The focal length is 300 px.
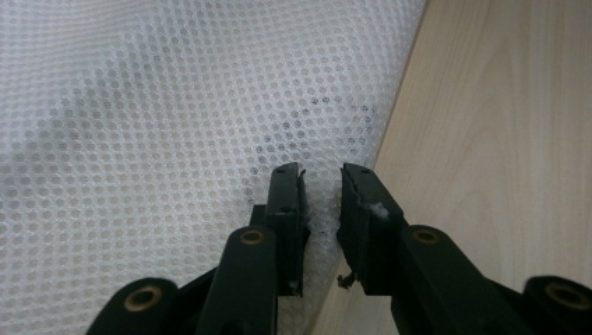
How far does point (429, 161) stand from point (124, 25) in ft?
0.477

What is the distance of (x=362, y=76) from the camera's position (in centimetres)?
13.1

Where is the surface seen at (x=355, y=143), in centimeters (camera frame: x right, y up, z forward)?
(2.4, 1.0, 12.3)

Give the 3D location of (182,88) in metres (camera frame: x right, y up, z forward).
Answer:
(-0.050, 0.034, 0.132)

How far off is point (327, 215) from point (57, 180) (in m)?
0.103

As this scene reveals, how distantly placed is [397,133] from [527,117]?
5.6 cm

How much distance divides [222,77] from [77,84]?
0.059 m

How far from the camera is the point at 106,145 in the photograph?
0.120 m

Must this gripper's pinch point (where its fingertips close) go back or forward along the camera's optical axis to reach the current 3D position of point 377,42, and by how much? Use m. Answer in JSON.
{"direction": "forward", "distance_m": 0.023}

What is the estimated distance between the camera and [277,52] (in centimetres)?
13.8

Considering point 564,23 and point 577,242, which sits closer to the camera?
point 577,242

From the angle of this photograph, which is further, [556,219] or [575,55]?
[575,55]

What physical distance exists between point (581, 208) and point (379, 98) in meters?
0.088

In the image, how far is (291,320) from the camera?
0.329ft

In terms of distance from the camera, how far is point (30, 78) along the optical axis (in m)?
0.128

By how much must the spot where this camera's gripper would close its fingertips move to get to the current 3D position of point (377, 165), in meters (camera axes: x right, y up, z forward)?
(0.023, 0.008, 0.007)

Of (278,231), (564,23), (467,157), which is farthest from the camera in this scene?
(564,23)

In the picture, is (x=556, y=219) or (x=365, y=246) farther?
(x=556, y=219)

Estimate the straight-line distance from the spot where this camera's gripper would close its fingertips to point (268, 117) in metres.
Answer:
0.038

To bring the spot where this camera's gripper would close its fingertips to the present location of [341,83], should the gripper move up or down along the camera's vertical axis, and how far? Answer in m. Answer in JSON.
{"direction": "up", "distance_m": 0.043}

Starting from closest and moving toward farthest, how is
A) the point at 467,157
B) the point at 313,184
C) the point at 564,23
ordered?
1. the point at 313,184
2. the point at 467,157
3. the point at 564,23

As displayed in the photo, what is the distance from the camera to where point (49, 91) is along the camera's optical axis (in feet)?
0.406

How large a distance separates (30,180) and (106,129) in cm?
3.2

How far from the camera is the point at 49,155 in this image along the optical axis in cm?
11.5

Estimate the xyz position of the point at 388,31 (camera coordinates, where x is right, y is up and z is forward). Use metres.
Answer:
(0.043, 0.063, 0.138)

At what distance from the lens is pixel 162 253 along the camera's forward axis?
0.110 metres

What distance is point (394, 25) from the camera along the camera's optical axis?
139mm
